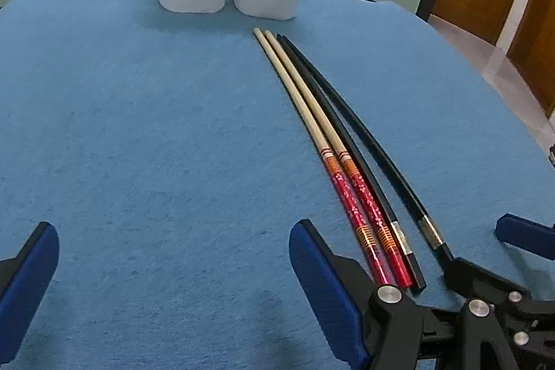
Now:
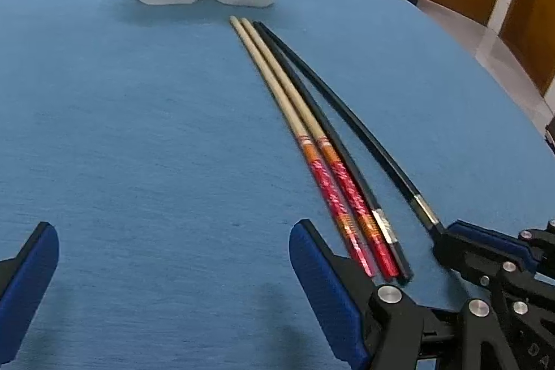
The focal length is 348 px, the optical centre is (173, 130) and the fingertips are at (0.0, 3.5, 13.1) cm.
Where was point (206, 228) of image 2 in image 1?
[212, 231]
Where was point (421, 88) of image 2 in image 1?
[432, 106]
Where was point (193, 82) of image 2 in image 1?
[218, 90]
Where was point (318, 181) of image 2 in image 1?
[339, 193]
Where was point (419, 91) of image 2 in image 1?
[430, 110]
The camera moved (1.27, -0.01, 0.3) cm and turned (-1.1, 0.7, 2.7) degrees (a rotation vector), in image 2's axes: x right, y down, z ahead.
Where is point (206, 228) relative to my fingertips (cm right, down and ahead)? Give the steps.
Match in image 1: (212, 231)
Lens distortion: small
Without the rotation = (212, 231) rotated by (1.1, -0.7, -2.7) degrees = (212, 222)
Disparity in x = 212 − 206 = 6 px, too small to triangulate
Depth by eye ≈ 15.1 cm
Right of the camera ≈ 1.5 cm
Down from the camera ≈ 4.4 cm
From the fingertips = (right, down, depth) − fingertips = (1.5, 4.4, 15.1) − (0.0, 3.5, 13.1) = (1.5, 0.9, 2.0) cm
Between the fingers? no
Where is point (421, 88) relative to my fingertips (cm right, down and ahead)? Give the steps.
Match in image 1: (432, 106)
Lens distortion: too large to triangulate
Depth by eye ≈ 23.8 cm
Right of the camera ≈ 21.0 cm
Down from the camera ≈ -3.5 cm
From the fingertips = (right, down, depth) − fingertips = (21.0, -3.5, 23.8) − (0.0, 3.5, 13.1) = (21.0, -7.0, 10.7) cm
Between the fingers? no
